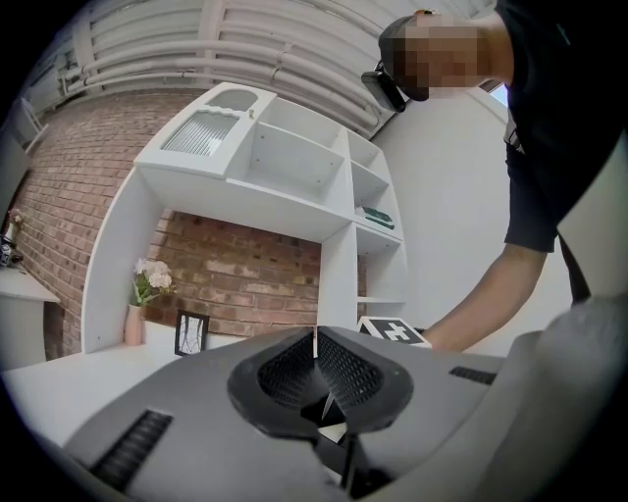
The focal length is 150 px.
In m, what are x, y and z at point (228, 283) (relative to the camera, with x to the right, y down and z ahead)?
(-0.353, 0.130, 0.538)

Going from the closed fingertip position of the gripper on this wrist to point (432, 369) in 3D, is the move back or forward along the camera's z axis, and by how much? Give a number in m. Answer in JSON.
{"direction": "back", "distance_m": 0.069}

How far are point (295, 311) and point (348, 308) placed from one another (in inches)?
11.69

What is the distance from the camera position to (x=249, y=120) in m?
0.402

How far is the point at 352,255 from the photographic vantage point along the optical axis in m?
0.458

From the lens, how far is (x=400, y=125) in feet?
3.573

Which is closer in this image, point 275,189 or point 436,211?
point 275,189

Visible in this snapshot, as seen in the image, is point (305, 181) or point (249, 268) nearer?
point (249, 268)

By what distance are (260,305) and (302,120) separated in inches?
38.35

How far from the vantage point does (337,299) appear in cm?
48.8

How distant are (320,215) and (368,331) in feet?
1.260

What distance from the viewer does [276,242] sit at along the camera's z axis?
0.674 meters

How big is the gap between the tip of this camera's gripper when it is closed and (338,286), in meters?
0.396

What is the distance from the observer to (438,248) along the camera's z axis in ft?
2.470

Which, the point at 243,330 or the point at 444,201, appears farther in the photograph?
the point at 444,201

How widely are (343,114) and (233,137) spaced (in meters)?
1.312

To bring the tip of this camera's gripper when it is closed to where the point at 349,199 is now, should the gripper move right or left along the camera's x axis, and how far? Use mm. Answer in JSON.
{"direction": "right", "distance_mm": 115}

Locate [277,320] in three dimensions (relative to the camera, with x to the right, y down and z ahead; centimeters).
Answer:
(-16.5, 29.1, 58.4)

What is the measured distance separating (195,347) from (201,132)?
690 mm

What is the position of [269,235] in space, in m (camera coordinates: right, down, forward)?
(-0.217, -0.073, 0.667)

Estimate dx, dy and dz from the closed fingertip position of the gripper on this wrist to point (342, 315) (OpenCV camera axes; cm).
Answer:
(7.5, 14.6, 32.9)

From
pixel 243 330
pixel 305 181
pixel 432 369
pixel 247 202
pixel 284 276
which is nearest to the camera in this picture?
pixel 432 369

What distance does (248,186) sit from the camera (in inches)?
14.05

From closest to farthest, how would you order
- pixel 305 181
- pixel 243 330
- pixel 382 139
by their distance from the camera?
pixel 243 330 < pixel 305 181 < pixel 382 139

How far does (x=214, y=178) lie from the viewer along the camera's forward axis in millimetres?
321

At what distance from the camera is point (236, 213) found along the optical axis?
0.478 m

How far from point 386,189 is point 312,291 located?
655 millimetres
